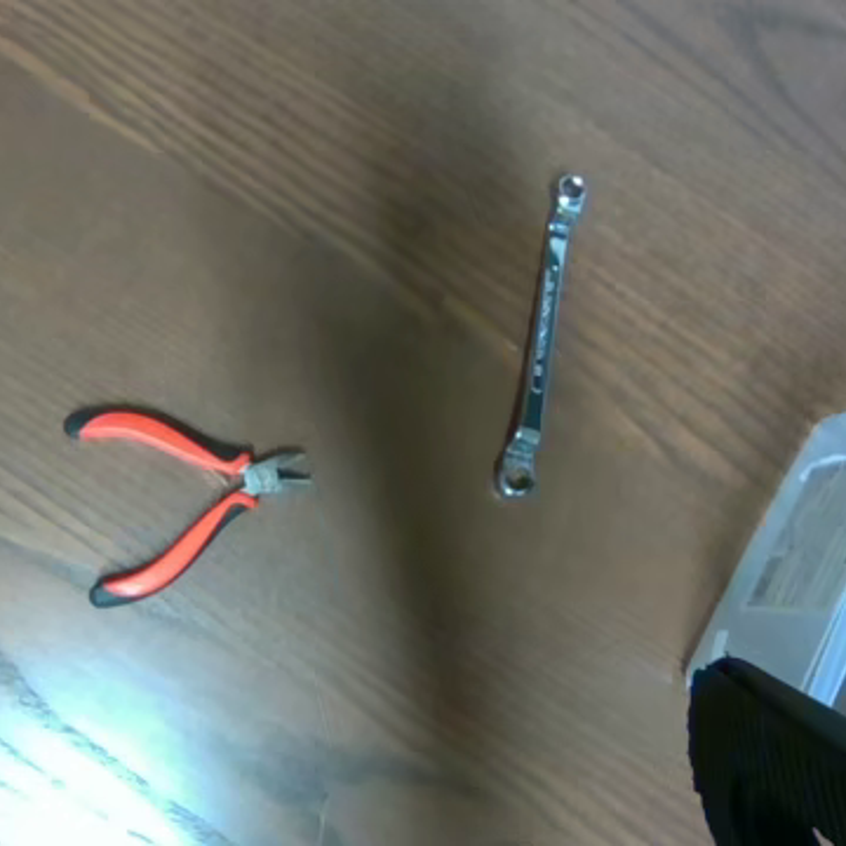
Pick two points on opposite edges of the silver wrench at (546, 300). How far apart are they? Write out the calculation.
Real size ≈ 17.0 cm
Endpoints: (512, 496), (569, 174)
Size in pixels = √((569 − 512)² + (496 − 174)²) = 327 px
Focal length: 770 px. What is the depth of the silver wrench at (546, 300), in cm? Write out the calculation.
Distance = focal length × real size ÷ size in pixels = 770 × 17.0 ÷ 327 = 40.0 cm
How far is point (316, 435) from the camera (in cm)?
35.9
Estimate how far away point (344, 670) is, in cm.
34.4
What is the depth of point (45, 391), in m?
0.345
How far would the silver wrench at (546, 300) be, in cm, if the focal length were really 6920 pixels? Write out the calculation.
Distance = focal length × real size ÷ size in pixels = 6920 × 17.0 ÷ 327 = 359.8 cm
